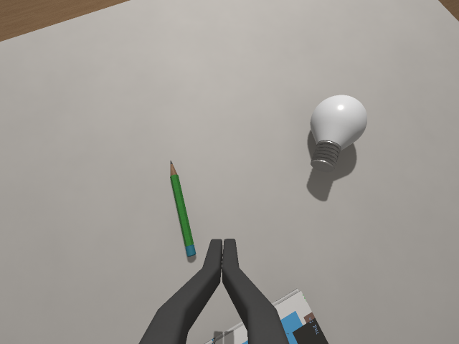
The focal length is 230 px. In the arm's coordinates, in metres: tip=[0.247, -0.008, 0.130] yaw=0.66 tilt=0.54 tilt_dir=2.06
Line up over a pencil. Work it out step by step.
Pencil: at (182, 212)
Where the gripper would land: (219, 242)
Gap right in the picture ≈ -0.040 m
Gap up in the picture ≈ 0.033 m
Picture right, in the arm's axes = (cos(yaw), sin(yaw)) = (cos(0.66), sin(0.66)) = (0.790, 0.613)
Picture up, in the arm's axes = (-sin(yaw), cos(yaw)) = (-0.613, 0.790)
Move = gap right × picture right + gap up × picture up = -0.040 × (0.790, 0.613) + 0.033 × (-0.613, 0.790) = (-0.052, 0.002) m
New position = tip + move = (0.247, -0.008) + (-0.052, 0.002) = (0.195, -0.006) m
Distance to move = √((-0.052)² + 0.002²) = 0.052 m
Lined up to begin with (within 0.02 m)? 0.052 ≥ 0.02, so no
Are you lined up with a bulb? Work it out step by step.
Bulb: at (336, 129)
Where the gripper would land: (219, 242)
Gap right in the picture ≈ 0.120 m
Gap up in the picture ≈ 0.114 m
Picture right, in the arm's axes = (cos(yaw), sin(yaw)) = (cos(0.66), sin(0.66)) = (0.790, 0.613)
Picture up, in the arm's axes = (-sin(yaw), cos(yaw)) = (-0.613, 0.790)
Move = gap right × picture right + gap up × picture up = 0.120 × (0.790, 0.613) + 0.114 × (-0.613, 0.790) = (0.025, 0.164) m
New position = tip + move = (0.247, -0.008) + (0.025, 0.164) = (0.272, 0.156) m
Distance to move = √(0.025² + 0.164²) = 0.166 m
Lined up (within 0.02 m)? 0.166 ≥ 0.02, so no
